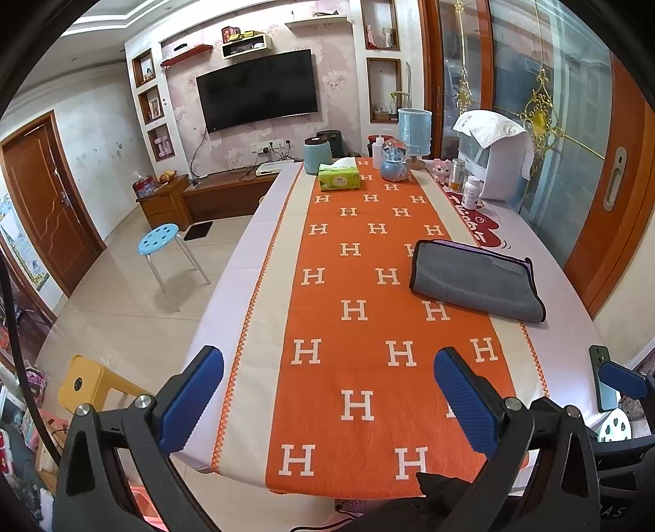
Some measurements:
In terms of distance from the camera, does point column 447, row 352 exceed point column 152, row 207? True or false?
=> false
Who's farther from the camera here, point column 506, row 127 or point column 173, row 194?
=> Point column 173, row 194 lies farther out.
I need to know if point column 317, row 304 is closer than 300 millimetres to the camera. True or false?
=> false
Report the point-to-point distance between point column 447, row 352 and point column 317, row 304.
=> Estimated: 371 millimetres.
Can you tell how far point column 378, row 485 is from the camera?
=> 232 millimetres from the camera.
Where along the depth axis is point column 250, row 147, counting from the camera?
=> Its depth is about 2206 millimetres.
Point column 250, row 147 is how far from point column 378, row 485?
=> Somewhere around 2646 millimetres.
